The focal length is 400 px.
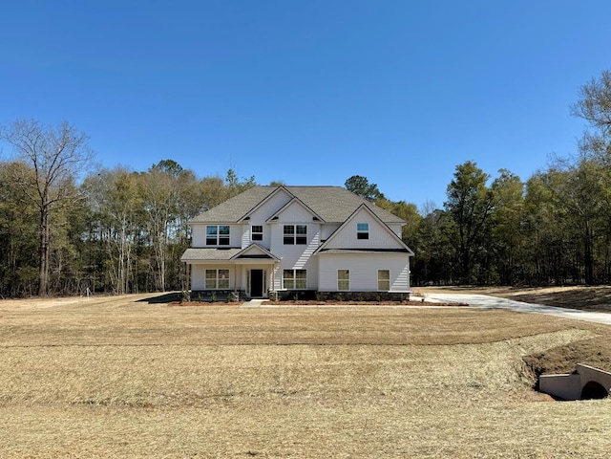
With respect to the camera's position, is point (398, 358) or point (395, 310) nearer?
point (398, 358)

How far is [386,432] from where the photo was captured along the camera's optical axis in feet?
20.2

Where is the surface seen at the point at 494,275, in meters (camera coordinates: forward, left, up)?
(52.38, -24.98, -6.13)

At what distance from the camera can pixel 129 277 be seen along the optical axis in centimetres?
4269

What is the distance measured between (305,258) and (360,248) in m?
3.83

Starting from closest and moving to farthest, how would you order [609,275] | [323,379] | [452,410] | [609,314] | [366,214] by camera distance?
[452,410] → [323,379] → [609,314] → [366,214] → [609,275]

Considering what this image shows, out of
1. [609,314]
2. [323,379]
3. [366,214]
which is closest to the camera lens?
[323,379]

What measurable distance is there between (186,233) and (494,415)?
40129mm

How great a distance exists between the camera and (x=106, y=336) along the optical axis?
13.8 meters

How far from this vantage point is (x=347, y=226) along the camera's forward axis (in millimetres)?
26391

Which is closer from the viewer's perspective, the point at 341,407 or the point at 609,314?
the point at 341,407

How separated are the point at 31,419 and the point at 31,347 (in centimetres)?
560

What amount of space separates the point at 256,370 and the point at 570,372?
8382 millimetres

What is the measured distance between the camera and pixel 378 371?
10.7 meters

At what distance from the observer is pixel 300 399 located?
941 centimetres

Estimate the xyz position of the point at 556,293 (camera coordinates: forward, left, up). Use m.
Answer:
(28.16, -17.85, -4.52)

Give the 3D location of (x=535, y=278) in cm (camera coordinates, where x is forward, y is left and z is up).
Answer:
(4538, -2635, -564)

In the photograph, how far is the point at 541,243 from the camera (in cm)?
4078

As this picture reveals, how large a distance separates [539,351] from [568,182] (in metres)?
29.5

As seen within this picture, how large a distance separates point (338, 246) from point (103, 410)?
62.0ft

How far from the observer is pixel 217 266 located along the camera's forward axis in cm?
2692

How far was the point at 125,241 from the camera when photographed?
40.1 m

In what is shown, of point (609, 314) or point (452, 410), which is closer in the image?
point (452, 410)
